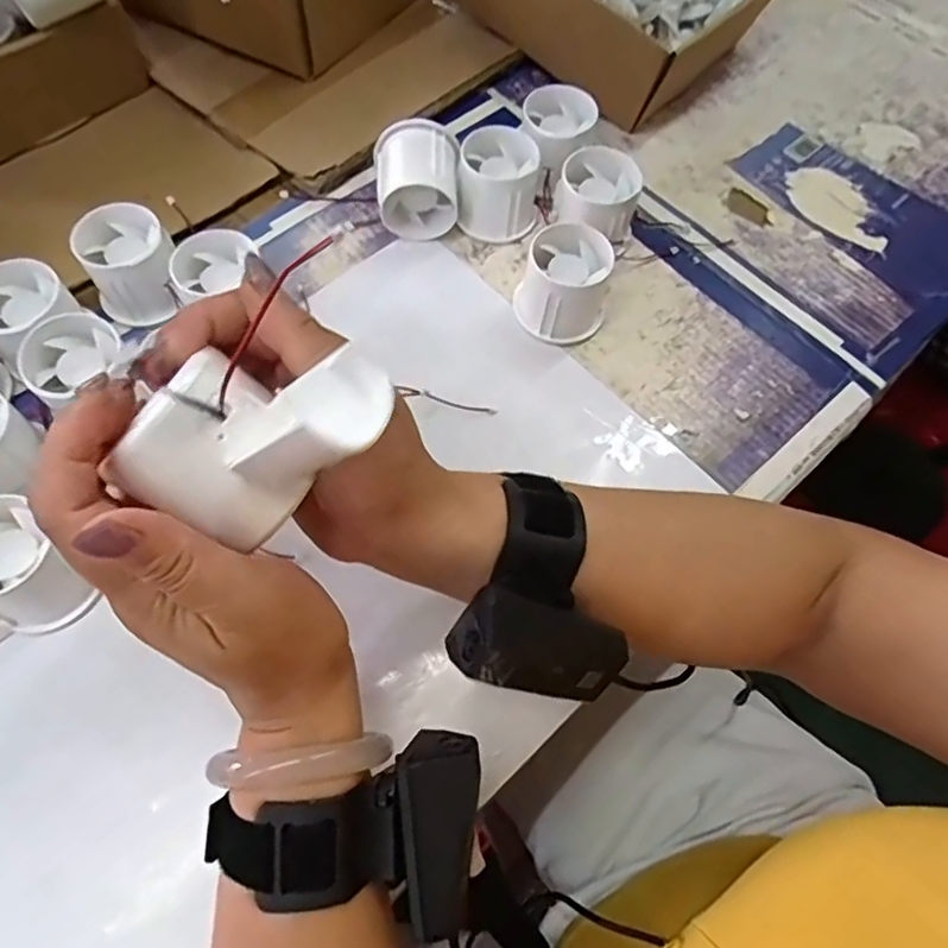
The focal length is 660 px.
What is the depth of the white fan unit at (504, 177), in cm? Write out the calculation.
Opposite edges: (500, 125), (500, 244)
Real span ≈ 8.0 cm
Apparent span = 244 − 125 = 119 px
Depth = focal length × real span ÷ apparent span = 660 × 8.0 ÷ 119 = 44.4 cm
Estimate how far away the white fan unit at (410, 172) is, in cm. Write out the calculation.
Opposite edges: (415, 118), (415, 240)
Real span ≈ 8.1 cm
Apparent span = 240 − 118 = 122 px
Depth = focal length × real span ÷ apparent span = 660 × 8.1 ÷ 122 = 43.8 cm
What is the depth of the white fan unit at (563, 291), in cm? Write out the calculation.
Opposite edges: (564, 221), (564, 345)
Real span ≈ 7.7 cm
Apparent span = 345 − 221 = 124 px
Depth = focal length × real span ÷ apparent span = 660 × 7.7 ÷ 124 = 41.0 cm
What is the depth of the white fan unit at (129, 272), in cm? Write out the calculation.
Opposite edges: (126, 201), (126, 326)
Real span ≈ 7.7 cm
Apparent span = 326 − 201 = 125 px
Depth = focal length × real span ÷ apparent span = 660 × 7.7 ÷ 125 = 40.7 cm
